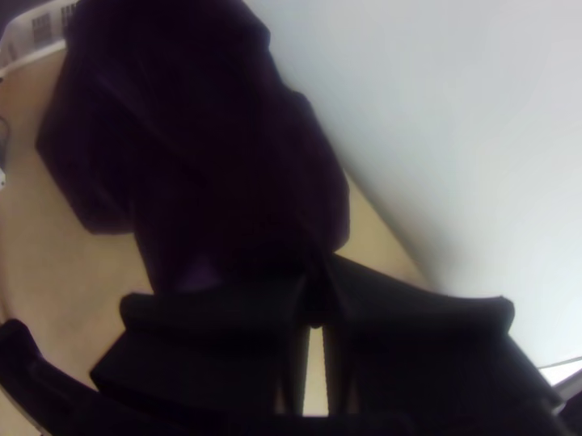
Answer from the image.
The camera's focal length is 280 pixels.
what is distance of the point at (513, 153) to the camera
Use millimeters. 398mm.
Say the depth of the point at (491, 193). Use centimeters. 47.4cm.
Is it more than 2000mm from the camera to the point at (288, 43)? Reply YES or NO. NO.
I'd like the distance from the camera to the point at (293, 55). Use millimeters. 666mm.
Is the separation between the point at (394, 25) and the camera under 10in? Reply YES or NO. NO.
